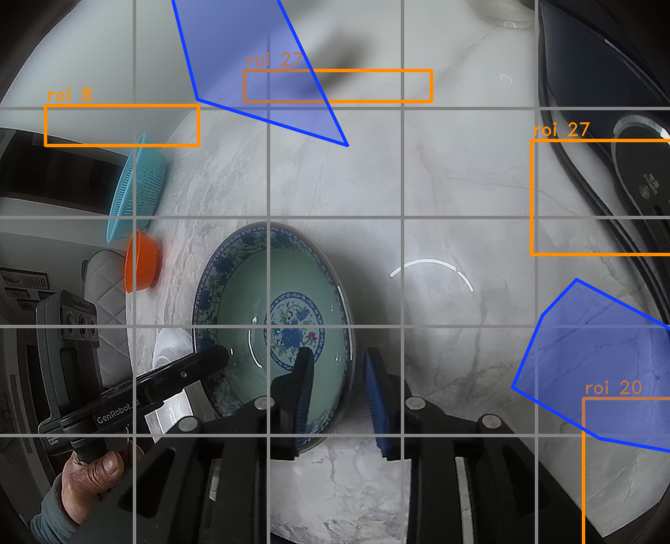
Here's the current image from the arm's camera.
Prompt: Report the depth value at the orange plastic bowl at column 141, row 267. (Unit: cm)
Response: 32

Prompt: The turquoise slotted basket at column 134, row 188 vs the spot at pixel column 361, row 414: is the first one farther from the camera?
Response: Yes.

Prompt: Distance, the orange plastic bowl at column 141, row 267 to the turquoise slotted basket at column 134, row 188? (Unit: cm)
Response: 17

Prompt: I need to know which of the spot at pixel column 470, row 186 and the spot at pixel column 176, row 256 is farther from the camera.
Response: spot at pixel column 176, row 256

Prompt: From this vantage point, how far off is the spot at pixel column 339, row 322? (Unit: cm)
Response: 16

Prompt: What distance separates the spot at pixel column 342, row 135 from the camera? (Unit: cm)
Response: 19

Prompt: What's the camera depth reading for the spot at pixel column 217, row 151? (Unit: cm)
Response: 30

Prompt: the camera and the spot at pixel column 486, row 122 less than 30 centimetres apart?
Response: Yes.

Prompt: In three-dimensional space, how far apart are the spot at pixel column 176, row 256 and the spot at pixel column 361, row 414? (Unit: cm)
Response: 34

